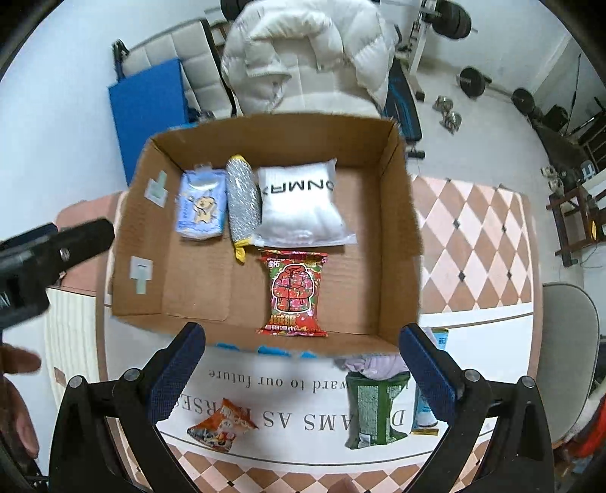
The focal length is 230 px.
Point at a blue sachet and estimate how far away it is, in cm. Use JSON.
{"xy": [203, 192], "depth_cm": 27.5}
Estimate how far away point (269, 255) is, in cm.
27.3
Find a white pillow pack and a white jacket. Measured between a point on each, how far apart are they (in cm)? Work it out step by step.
White pillow pack: pixel (299, 214), depth ≈ 24.8 cm
White jacket: pixel (350, 64), depth ≈ 57.2 cm
Offset in the image plane ≈ 62.8 cm
Depth offset = 57.2 − 24.8 = 32.4 cm
Distance = √(offset in the image plane² + depth offset²) = √(62.8² + 32.4²) = 70.7 cm
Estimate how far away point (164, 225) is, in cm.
29.6
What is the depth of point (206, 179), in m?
0.280
